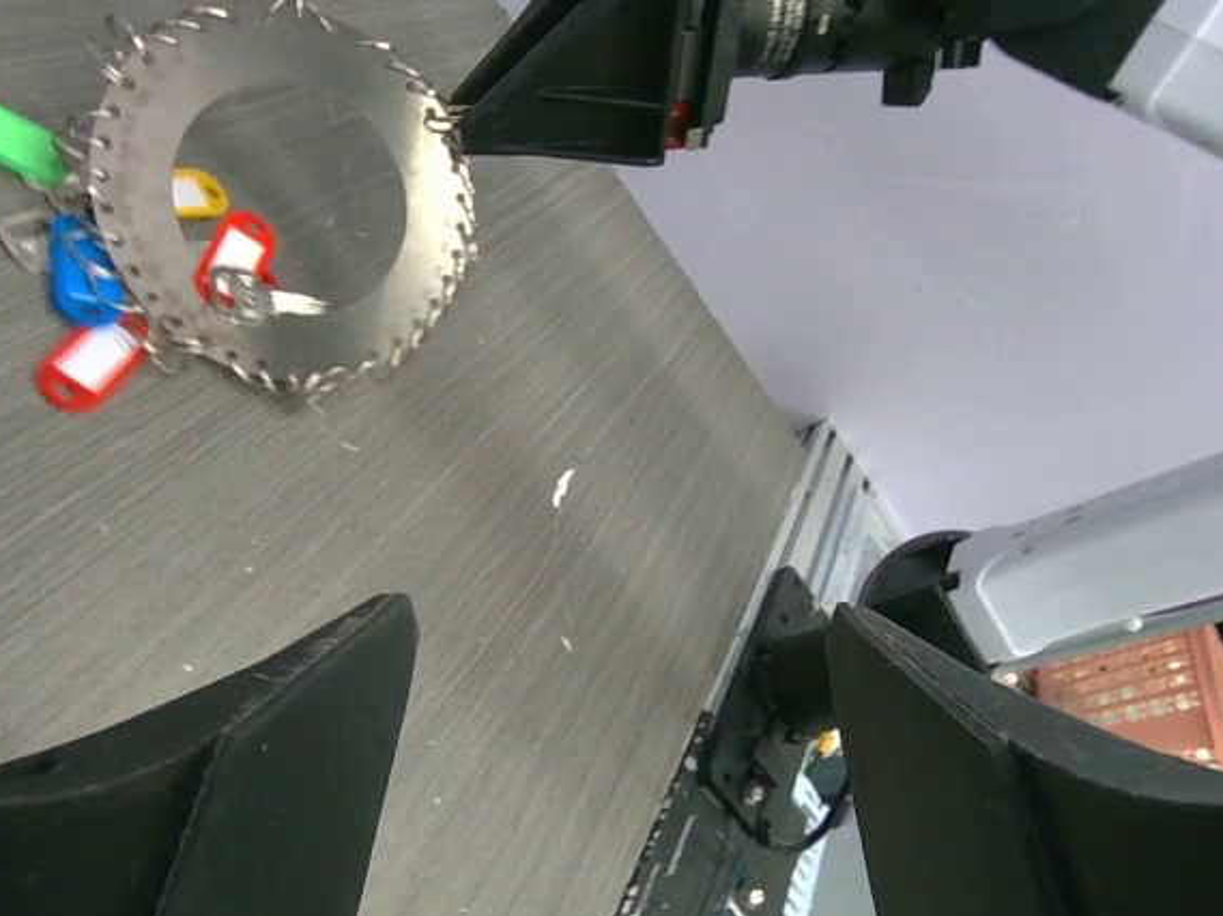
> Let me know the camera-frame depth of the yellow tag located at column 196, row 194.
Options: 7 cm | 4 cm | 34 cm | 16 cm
34 cm
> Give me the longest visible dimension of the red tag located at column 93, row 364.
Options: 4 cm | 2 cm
4 cm
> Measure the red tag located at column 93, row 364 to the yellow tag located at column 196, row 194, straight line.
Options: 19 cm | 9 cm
9 cm
